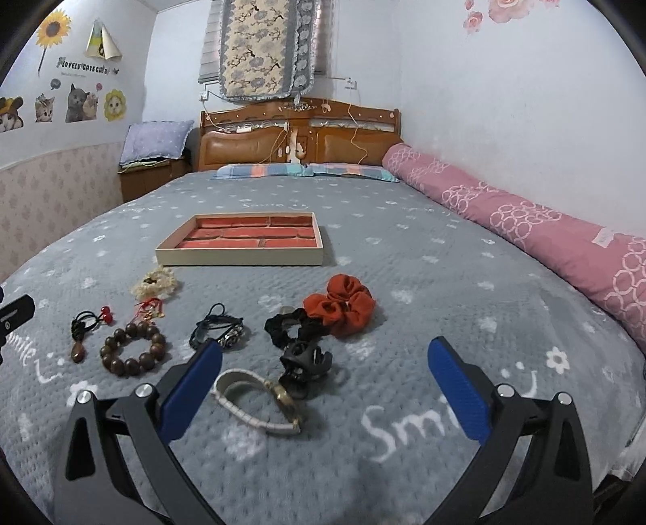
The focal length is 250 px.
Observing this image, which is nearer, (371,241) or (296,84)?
(371,241)

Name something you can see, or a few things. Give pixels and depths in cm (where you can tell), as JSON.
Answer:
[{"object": "black scrunchie", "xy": [289, 327]}, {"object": "rust-orange scrunchie", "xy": [341, 309], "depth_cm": 29.3}, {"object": "white-strapped watch", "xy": [259, 400], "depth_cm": 19.9}, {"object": "black cord bracelet", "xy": [218, 329]}]

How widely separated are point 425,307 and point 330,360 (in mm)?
192

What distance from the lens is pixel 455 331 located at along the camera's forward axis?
289 mm

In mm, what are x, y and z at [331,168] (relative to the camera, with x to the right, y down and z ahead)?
(52, -688, 1678)

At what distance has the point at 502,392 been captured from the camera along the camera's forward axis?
0.198ft

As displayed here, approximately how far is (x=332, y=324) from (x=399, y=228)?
0.472 meters

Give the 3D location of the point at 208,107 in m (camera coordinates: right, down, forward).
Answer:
(-1.059, -1.440, 1.764)

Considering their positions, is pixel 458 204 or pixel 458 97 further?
pixel 458 97

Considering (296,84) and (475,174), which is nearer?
(475,174)

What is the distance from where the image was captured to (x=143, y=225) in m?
0.629

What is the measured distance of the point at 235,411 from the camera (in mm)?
166

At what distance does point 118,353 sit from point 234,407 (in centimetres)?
18.7

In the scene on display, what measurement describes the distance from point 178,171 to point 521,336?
2266mm

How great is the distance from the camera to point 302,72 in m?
1.595

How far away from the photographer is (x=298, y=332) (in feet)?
0.907

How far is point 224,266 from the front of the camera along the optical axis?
0.431 meters

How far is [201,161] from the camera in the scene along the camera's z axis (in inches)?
71.79
